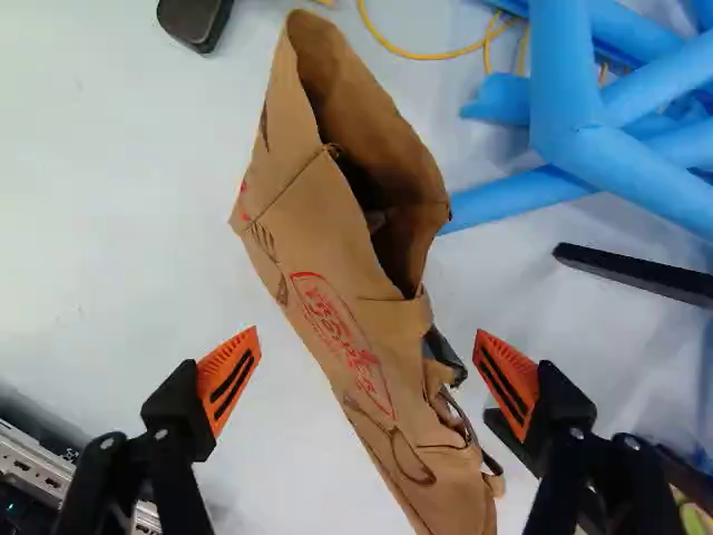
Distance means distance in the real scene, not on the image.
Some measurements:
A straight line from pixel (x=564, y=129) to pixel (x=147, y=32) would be 502 mm long.
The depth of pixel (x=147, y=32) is 320 mm.
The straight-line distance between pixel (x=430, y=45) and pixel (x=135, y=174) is 439 mm.
